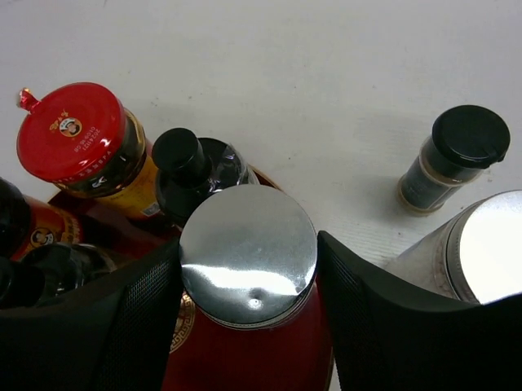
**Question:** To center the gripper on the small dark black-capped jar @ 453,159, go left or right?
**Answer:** Easy: right.

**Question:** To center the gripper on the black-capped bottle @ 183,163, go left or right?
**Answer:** Hmm, left.

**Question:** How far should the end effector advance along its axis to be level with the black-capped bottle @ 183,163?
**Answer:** Roughly 3.2 cm ahead of the tips.

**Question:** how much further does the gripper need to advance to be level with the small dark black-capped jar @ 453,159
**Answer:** 5.2 cm or so.

